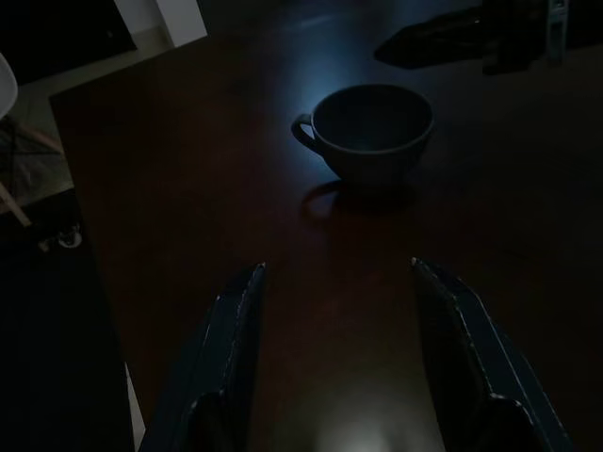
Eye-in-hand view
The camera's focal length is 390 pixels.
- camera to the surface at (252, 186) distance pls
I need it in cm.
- Approx. 37.1 cm.
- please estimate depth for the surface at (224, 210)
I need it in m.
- Approx. 0.357 m.
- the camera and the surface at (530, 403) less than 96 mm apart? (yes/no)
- Yes.
